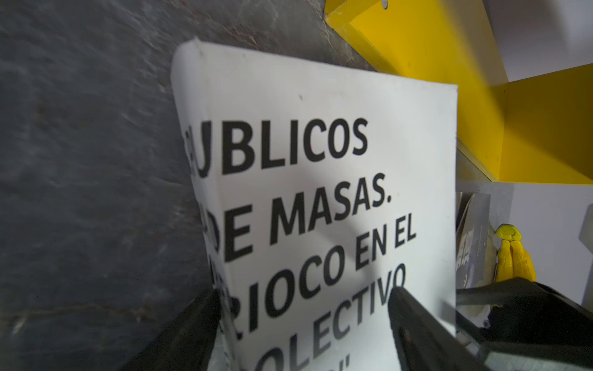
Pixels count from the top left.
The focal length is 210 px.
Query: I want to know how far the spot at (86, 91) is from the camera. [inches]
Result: 2.8 in
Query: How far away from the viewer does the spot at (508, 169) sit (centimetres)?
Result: 41.8 cm
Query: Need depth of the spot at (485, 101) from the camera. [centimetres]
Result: 33.5 cm
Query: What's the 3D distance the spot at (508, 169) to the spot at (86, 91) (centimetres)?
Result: 60.4 cm
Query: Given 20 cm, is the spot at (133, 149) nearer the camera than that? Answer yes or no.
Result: Yes
